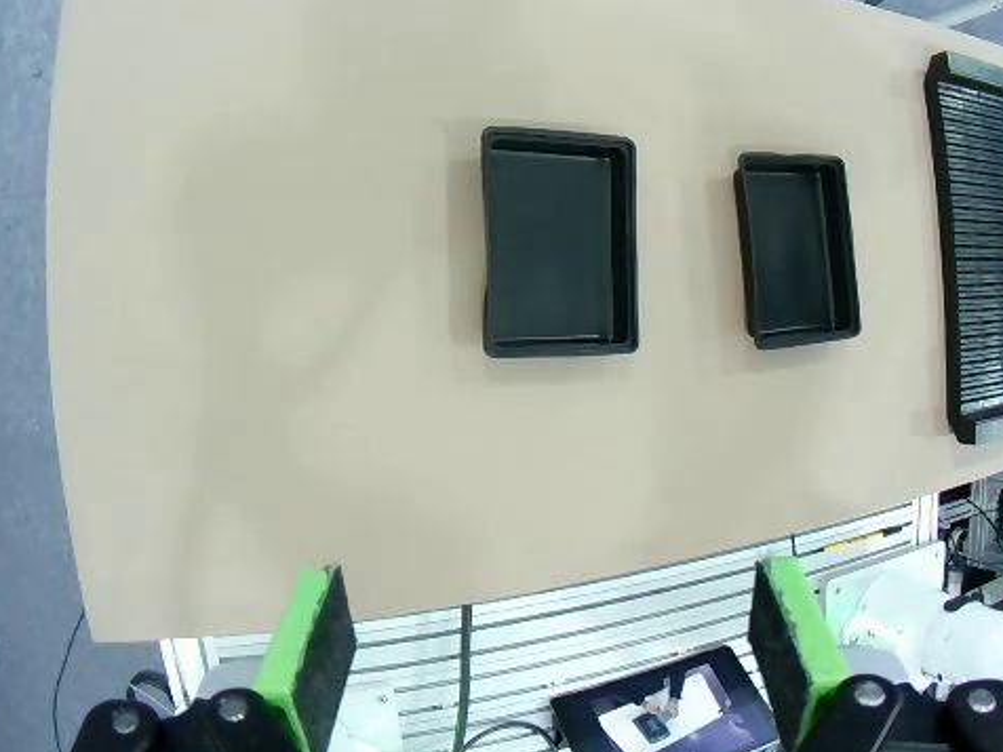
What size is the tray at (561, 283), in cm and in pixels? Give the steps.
True size ~ 19.0 cm
Edges: (558, 132), (561, 353)
Size in the image = sqrt((561 - 558)**2 + (353 - 132)**2) = 221 px
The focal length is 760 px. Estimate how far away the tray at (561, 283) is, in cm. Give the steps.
Distance = focal length * true size / size in the image = 760 * 19.0 / 221 = 65.3 cm
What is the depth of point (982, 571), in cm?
204.1
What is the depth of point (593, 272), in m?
0.671
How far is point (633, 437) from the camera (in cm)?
69.1
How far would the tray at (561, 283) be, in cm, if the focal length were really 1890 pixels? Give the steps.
Distance = focal length * true size / size in the image = 1890 * 19.0 / 221 = 162.5 cm
